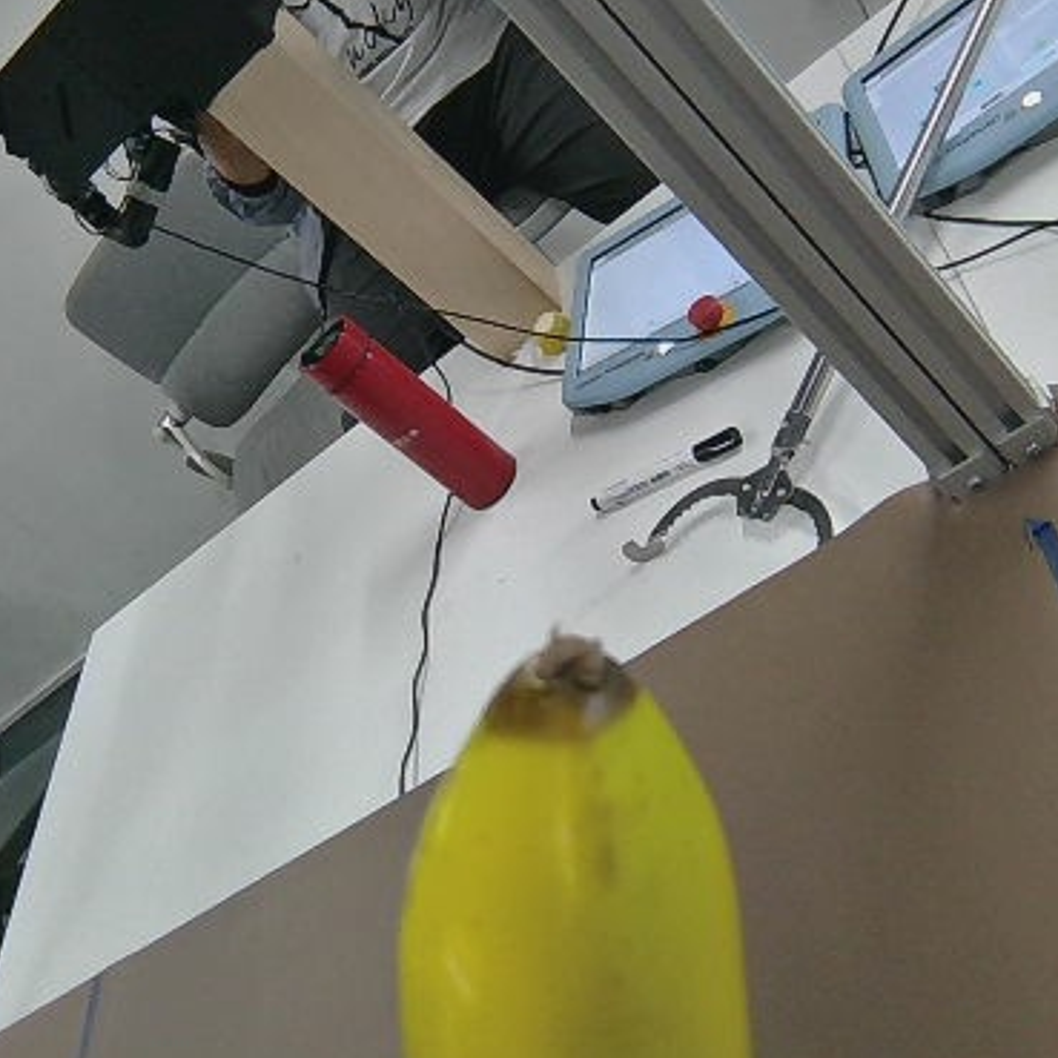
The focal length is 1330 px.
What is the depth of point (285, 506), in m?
1.589
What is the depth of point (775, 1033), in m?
0.601
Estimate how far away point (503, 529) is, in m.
1.207
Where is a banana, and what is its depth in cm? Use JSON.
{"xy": [574, 1019], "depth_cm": 13.0}
